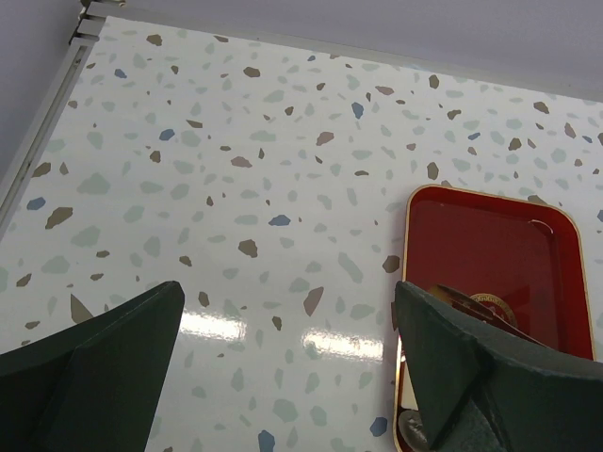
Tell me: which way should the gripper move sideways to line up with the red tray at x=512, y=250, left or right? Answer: right
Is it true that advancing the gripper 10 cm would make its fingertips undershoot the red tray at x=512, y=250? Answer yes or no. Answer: yes
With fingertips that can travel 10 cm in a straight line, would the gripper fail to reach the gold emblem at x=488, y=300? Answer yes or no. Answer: yes
